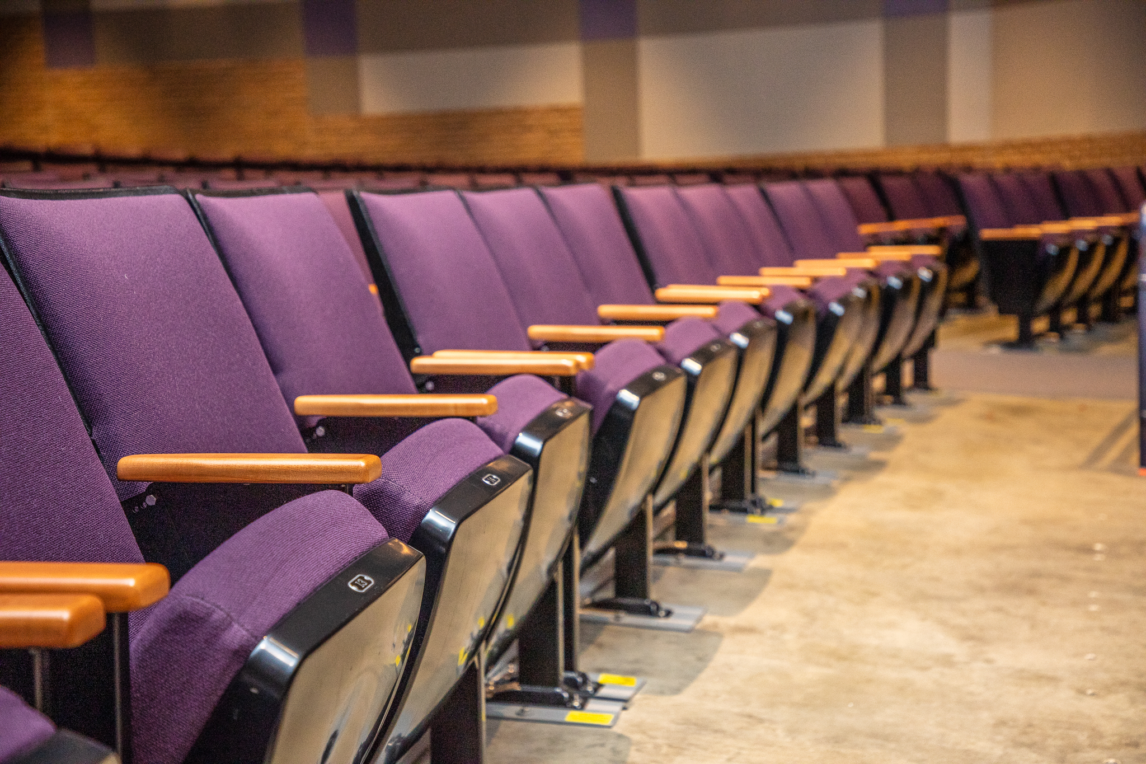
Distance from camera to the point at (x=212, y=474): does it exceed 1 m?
yes
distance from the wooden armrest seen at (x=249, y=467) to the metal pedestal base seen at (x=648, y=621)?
1.49 m
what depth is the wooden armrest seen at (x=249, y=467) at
2.27 m
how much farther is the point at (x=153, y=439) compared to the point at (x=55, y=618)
0.56 m
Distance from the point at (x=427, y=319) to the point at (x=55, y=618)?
1.48 m
